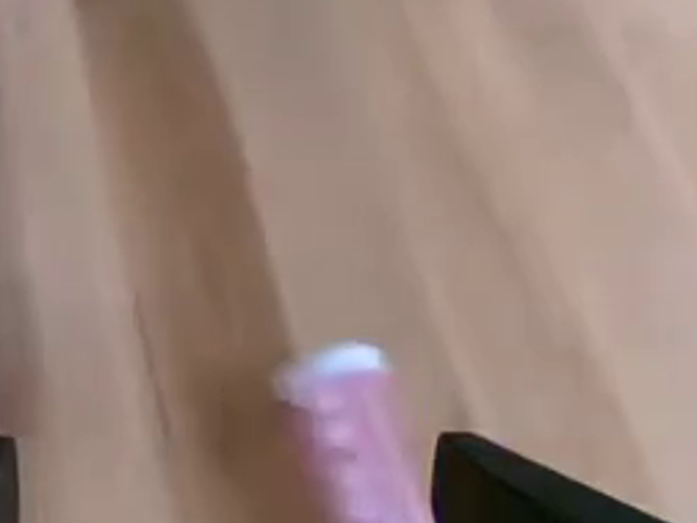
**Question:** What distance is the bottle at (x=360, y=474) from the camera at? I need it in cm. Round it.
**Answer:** 25 centimeters

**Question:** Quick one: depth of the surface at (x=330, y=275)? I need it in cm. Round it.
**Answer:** 27 centimeters

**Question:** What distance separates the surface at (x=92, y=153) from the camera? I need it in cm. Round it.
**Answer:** 28 centimeters

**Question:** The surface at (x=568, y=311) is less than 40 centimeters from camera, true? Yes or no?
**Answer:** yes

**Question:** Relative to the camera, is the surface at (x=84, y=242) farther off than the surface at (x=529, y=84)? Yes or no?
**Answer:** no

